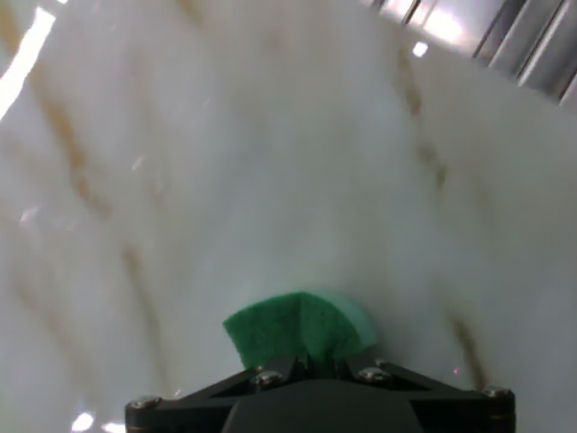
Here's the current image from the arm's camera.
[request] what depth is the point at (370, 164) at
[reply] 27.6 cm
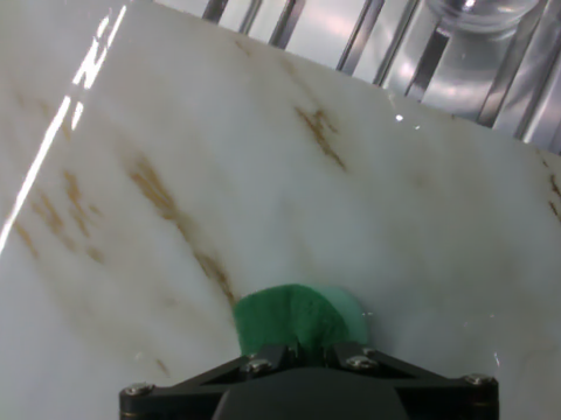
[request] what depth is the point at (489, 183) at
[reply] 27.0 cm
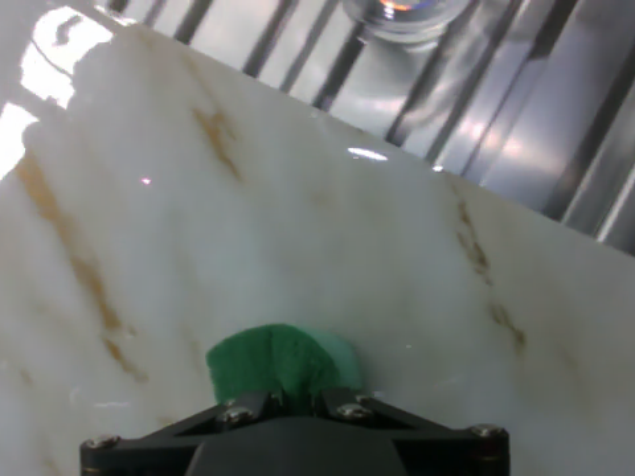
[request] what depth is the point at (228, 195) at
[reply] 29.1 cm
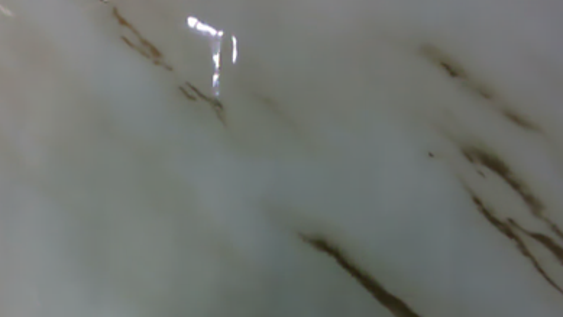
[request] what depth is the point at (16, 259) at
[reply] 28.0 cm
